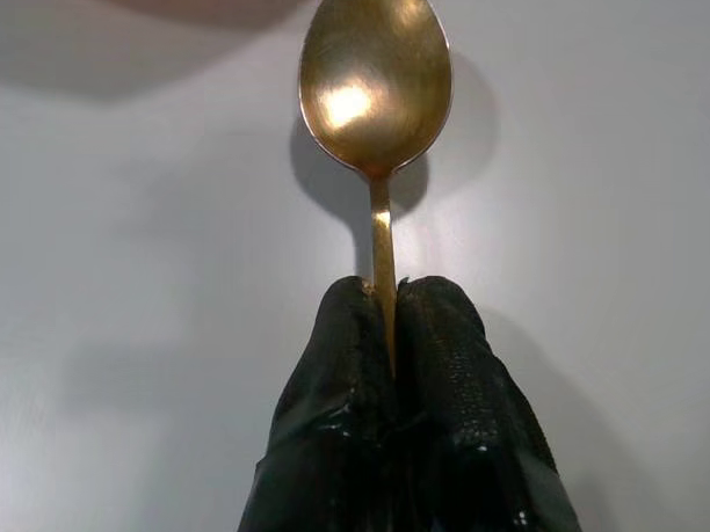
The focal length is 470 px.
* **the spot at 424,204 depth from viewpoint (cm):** 13
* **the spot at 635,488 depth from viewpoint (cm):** 11
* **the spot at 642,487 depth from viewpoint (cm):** 11
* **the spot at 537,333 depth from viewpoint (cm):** 12
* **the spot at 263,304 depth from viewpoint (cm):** 12
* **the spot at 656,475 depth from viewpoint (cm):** 11
